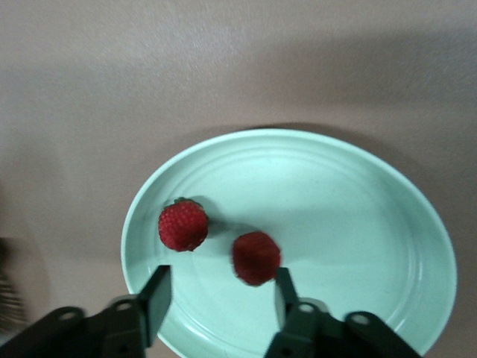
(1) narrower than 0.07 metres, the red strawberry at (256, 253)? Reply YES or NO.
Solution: YES.
